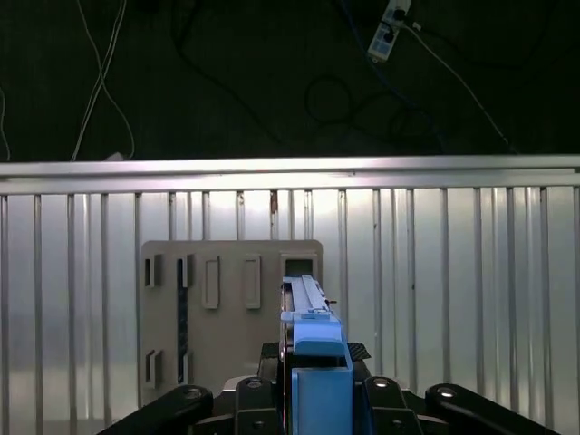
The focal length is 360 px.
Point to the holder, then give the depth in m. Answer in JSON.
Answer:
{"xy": [227, 299], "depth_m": 0.407}

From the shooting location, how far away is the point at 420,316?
416mm

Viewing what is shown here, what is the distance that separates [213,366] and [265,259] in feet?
0.44

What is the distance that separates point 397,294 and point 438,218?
0.10 metres

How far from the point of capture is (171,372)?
405 mm

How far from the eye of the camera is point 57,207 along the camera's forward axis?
41.6cm

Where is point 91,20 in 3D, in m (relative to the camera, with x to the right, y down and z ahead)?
(-0.700, -0.715, 1.265)

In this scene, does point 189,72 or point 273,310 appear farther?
point 189,72

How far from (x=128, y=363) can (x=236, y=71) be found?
3.571ft

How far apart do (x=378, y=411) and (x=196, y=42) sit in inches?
54.85

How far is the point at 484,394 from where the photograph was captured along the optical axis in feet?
1.36

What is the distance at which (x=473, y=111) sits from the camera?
1252mm

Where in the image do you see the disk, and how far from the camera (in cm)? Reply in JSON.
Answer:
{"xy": [306, 304], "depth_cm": 17.1}

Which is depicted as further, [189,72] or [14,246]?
[189,72]

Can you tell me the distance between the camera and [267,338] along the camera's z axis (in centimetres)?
40.6

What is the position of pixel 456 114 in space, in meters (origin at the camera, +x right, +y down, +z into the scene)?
(0.589, -0.374, 1.250)

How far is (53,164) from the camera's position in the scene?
41.6 cm

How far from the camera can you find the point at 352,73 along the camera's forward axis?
124.9 centimetres
